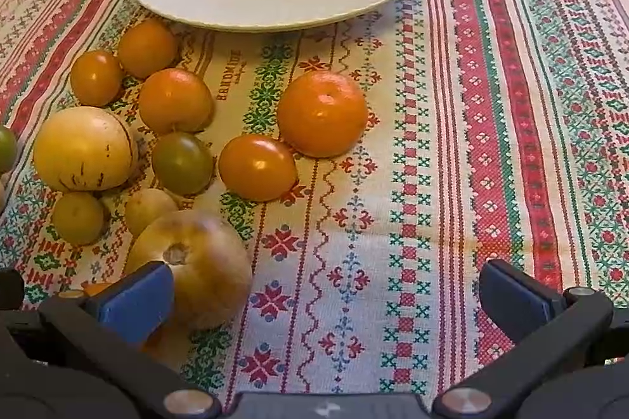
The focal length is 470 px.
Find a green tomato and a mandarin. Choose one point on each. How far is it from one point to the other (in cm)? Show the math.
Green tomato: at (183, 162), depth ≈ 21.7 cm
Mandarin: at (321, 111), depth ≈ 21.9 cm
Offset in the image plane ≈ 7.0 cm
Depth offset = 21.9 - 21.7 = 0.2 cm
Straight-line distance = √(offset in the image plane² + depth offset²) = √(7.0² + 0.2²) = 7.0 cm
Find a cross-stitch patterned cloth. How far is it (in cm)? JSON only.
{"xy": [574, 116], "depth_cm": 26.1}
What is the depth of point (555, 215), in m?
0.224
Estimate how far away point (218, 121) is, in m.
0.258
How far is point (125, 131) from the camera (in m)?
0.217
